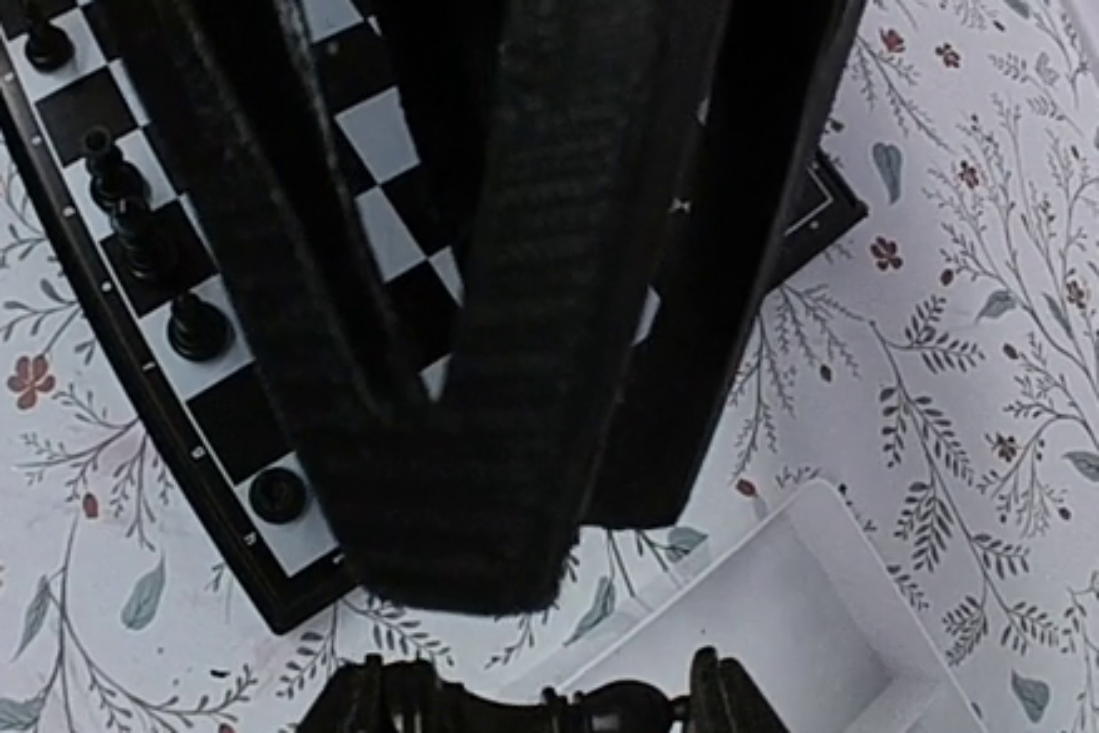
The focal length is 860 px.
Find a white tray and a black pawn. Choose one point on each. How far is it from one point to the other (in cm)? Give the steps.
White tray: pixel (801, 601), depth ~ 29.6 cm
Black pawn: pixel (199, 330), depth ~ 25.8 cm
Gap in the image plane ~ 23.4 cm
Depth gap = 29.6 - 25.8 = 3.8 cm
Straight-line distance = sqrt(gap in the image plane**2 + depth gap**2) = sqrt(23.4**2 + 3.8**2) = 23.7 cm
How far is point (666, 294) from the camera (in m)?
0.092
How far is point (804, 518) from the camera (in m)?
0.294
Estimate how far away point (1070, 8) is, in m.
0.488
